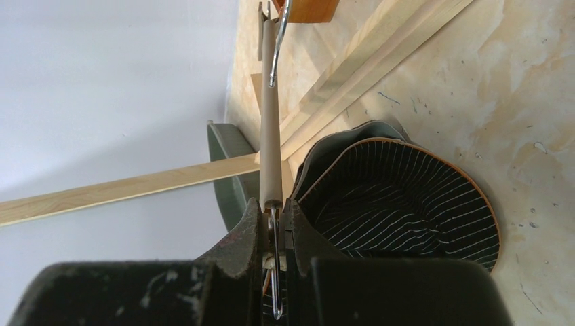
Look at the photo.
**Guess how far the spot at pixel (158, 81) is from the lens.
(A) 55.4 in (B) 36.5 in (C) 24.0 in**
C

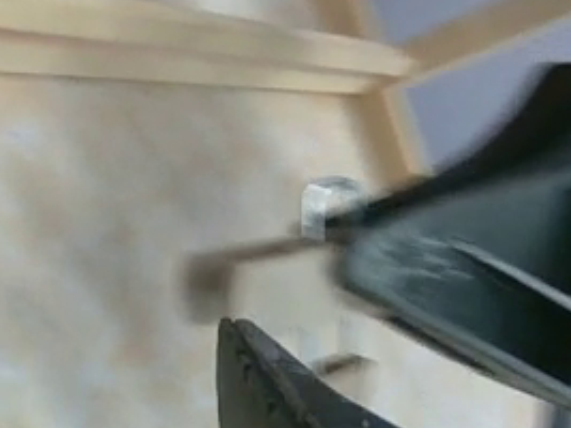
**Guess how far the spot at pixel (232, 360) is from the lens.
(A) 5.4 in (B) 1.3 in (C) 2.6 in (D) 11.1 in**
A

